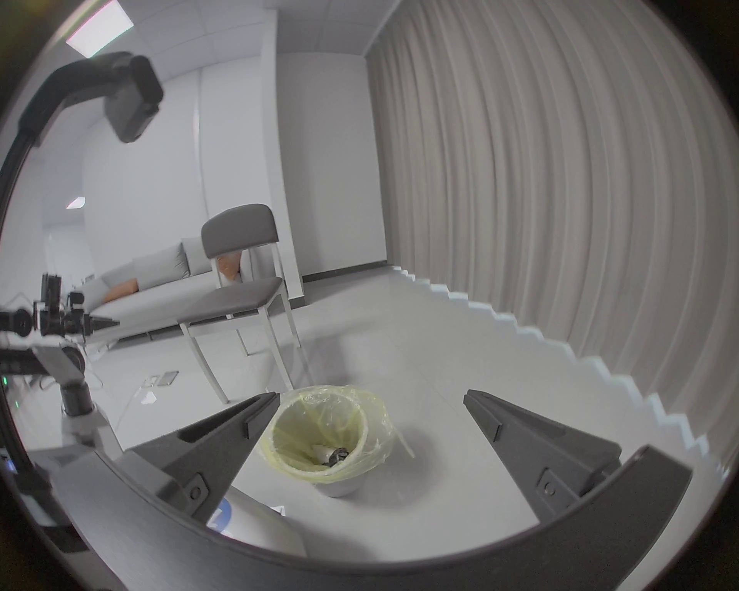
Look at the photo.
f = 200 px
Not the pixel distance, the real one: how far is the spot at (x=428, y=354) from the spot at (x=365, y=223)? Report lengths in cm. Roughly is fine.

My estimate is 188 centimeters.

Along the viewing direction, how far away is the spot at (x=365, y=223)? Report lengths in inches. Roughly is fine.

Close to 93 inches.

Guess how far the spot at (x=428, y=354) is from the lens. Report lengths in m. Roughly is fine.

Somewhere near 0.94 meters.

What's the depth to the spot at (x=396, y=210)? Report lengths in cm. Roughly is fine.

Approximately 209 centimeters.

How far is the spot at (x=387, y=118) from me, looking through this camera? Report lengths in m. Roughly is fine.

Approximately 1.69 meters.

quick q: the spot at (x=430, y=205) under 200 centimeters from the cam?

yes

